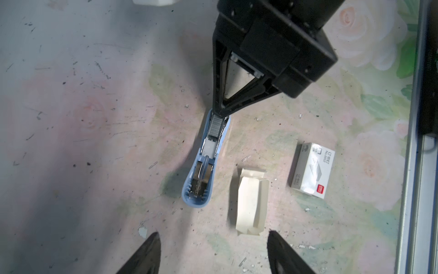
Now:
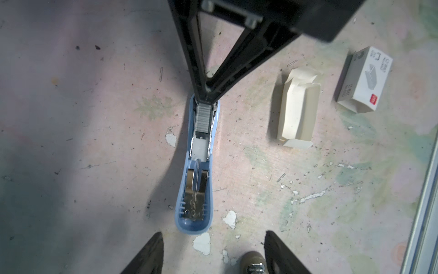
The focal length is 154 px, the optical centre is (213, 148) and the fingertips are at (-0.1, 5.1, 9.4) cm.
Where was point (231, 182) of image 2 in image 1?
[196, 268]
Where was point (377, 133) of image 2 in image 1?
[336, 212]
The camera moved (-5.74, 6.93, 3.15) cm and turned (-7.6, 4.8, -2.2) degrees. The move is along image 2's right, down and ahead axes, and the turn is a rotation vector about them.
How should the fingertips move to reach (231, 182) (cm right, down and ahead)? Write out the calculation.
In image 1: (196, 268)
Lens distortion: small, but non-square pixels can throw off triangulation
Estimated depth ~ 15.4 cm
Right of the camera ~ 1.9 cm
Down from the camera ~ 3.1 cm
From the fingertips = (right, down, depth) - fingertips = (1.9, 3.1, 15.4) - (-0.1, 5.1, 9.4) = (2.0, -2.0, 6.0) cm
Between the fingers? no
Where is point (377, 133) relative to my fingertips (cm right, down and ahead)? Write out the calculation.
In image 1: (336, 212)
Lens distortion: small
Corrected for the turn = (336, 212) rotated by (7.6, -4.8, 2.2) degrees = (310, 190)
Shift in x = 310 - 377 = -67 px
Pixels from centre = 310 - 213 = 97 px
Depth = (focal length * move right - pixels from centre * move ahead) / shift = (154 * (-5.74) - 97 * 3.15) / (-67) = (-883.96 - 305.55) / (-67) = -1189.51 / (-67) = 17.8 cm
Right of the camera ~ 19.1 cm
Down from the camera ~ -1.8 cm
From the fingertips = (right, down, depth) - fingertips = (19.1, -1.8, 17.8) - (-0.1, 5.1, 9.4) = (19.2, -6.9, 8.4) cm
Between the fingers? no
